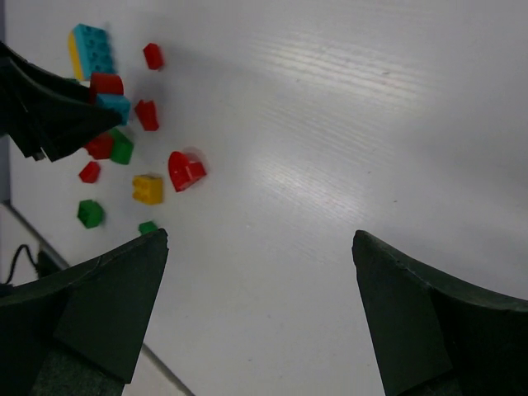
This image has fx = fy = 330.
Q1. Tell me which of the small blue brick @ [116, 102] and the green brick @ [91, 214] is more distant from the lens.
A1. The green brick.

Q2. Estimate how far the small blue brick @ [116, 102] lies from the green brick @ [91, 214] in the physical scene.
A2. 20 cm.

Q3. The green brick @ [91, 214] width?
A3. 4 cm.

